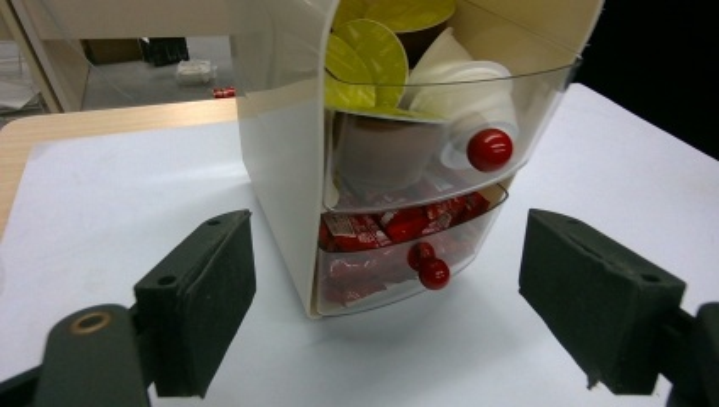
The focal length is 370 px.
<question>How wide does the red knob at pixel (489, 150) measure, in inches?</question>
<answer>Approx. 0.7 inches.</answer>
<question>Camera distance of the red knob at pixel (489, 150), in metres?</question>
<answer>Approx. 0.139 metres.</answer>
